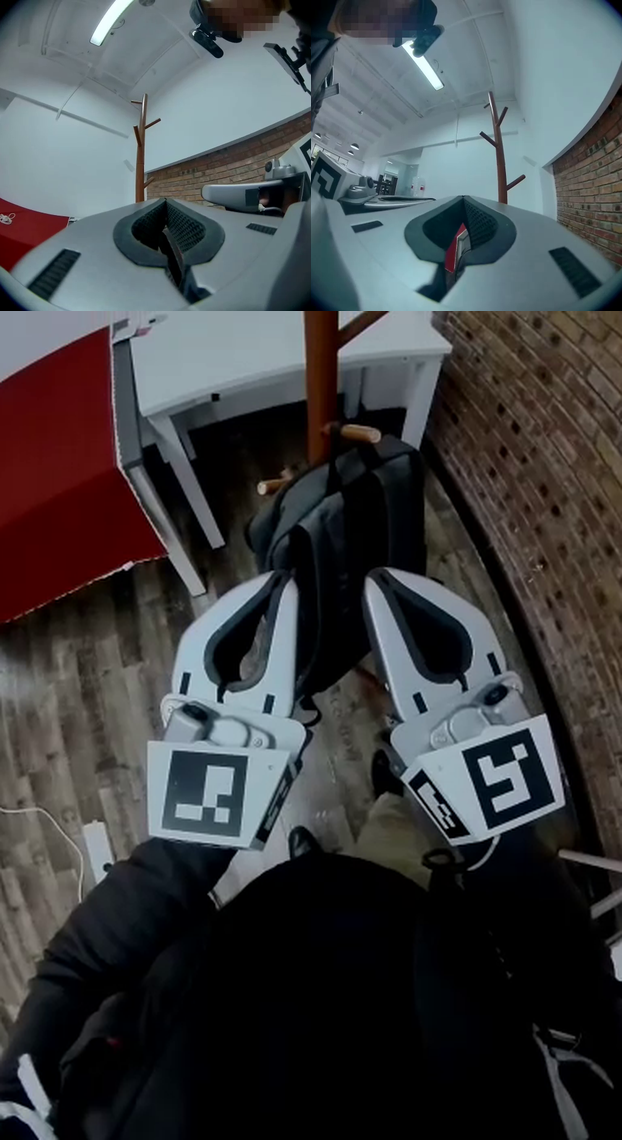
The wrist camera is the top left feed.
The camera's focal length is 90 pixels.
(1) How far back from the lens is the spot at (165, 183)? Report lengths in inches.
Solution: 47.7
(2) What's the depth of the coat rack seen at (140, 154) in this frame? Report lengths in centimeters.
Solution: 38.6
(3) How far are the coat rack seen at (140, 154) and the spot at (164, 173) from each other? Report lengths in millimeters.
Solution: 939
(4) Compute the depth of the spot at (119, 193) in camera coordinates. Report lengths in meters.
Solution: 1.320
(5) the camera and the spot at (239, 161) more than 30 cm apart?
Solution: yes
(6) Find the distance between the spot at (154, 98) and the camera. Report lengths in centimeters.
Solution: 178.6
